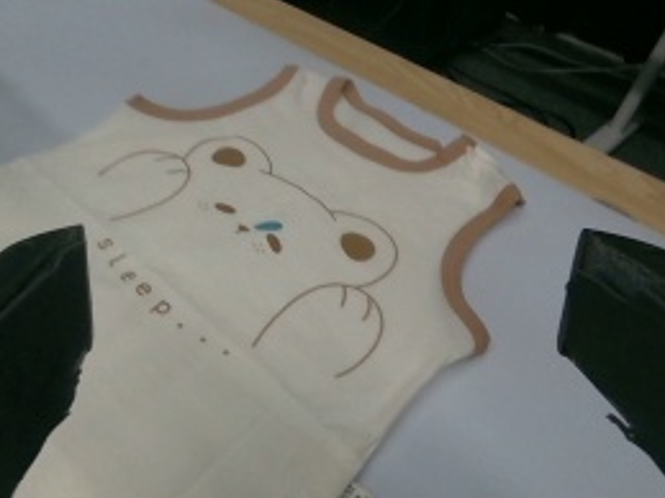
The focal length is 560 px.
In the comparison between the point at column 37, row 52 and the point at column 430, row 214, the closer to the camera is the point at column 430, row 214.
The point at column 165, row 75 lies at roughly 43.8 centimeters from the camera.
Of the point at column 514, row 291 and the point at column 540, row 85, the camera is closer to the point at column 514, row 291.
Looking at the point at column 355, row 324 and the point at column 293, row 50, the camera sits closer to the point at column 355, row 324.
